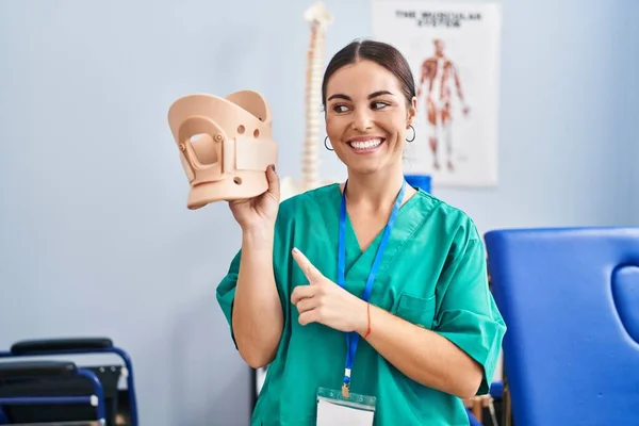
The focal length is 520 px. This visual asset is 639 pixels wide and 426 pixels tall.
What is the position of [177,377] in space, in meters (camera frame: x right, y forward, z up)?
(-0.62, 2.24, -0.71)

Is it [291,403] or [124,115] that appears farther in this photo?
[124,115]

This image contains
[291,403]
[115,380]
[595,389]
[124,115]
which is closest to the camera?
[291,403]

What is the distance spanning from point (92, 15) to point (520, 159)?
6.40 feet

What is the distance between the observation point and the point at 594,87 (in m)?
2.40

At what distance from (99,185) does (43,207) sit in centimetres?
24

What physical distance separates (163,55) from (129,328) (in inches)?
45.3

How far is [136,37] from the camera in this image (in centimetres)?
211

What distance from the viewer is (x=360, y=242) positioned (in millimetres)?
930

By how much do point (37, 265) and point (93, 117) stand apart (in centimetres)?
65

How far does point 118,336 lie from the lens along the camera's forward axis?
2189mm

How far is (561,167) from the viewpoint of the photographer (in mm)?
2418

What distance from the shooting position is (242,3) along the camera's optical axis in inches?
85.4

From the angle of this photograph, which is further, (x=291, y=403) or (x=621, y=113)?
(x=621, y=113)

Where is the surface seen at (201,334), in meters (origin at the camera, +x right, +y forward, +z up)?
(-0.51, 2.24, -0.53)

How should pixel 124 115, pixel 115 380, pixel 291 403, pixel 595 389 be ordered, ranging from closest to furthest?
pixel 291 403
pixel 595 389
pixel 115 380
pixel 124 115

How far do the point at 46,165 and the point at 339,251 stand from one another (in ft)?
5.48

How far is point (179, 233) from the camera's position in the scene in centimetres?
218

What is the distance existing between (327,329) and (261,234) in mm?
195

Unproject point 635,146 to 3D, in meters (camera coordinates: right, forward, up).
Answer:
(1.48, 2.43, 0.31)

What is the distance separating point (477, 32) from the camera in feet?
7.52

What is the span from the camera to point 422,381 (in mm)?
831
